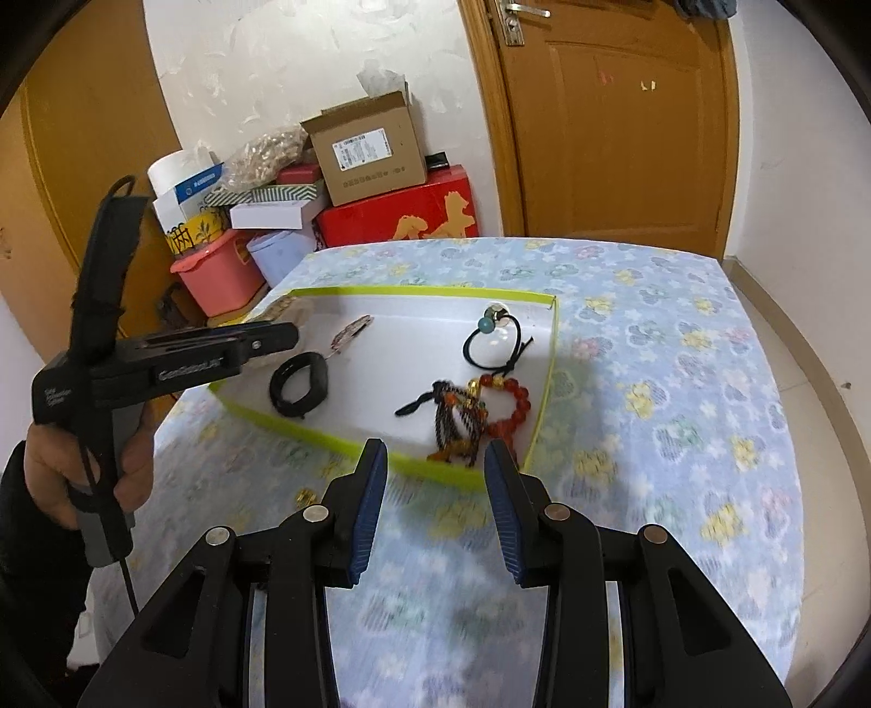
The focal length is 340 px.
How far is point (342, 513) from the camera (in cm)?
7.9
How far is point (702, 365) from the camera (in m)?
0.20
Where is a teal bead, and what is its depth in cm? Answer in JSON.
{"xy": [486, 324], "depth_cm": 26.5}
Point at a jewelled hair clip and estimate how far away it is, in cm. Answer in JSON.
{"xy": [351, 332], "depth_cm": 30.4}
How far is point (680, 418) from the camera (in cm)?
17.8
